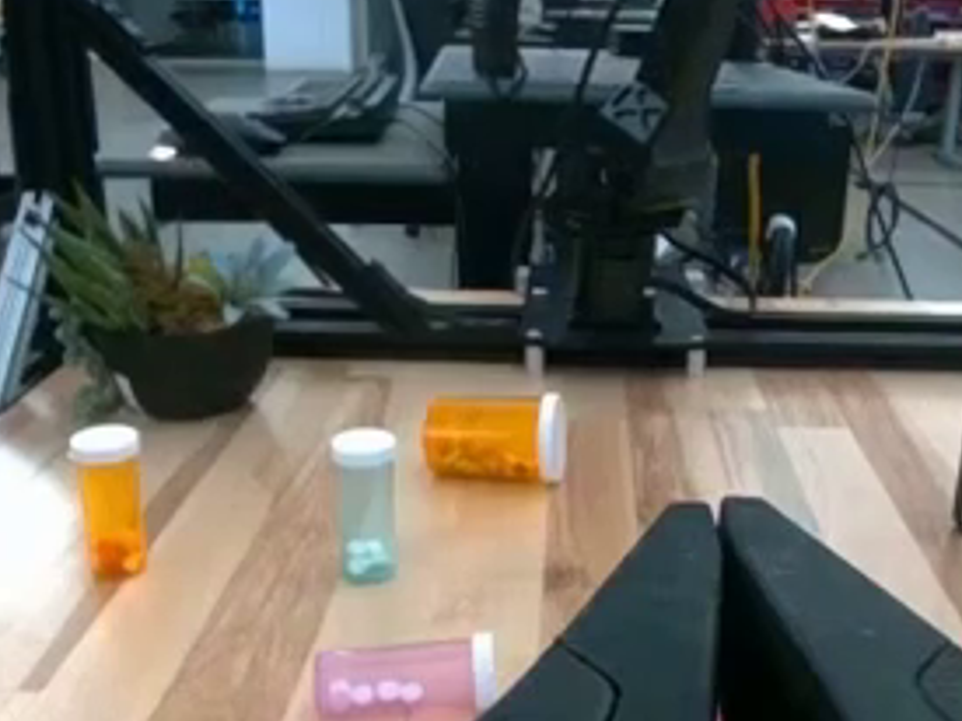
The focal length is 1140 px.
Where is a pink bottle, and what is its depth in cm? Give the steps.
Position in the image: (428, 677)
Endpoints: (315, 683), (493, 671)
Apparent size = √((493 − 315)² + (683 − 671)²) = 178 px
Real size ≈ 6.8 cm
Distance = focal length × real size ÷ apparent size = 1140 × 6.8 ÷ 178 = 43.6 cm
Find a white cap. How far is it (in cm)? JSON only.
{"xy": [110, 442], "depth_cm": 49.9}
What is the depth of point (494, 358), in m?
0.81
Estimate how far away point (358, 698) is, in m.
0.42
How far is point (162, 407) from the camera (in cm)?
67.1
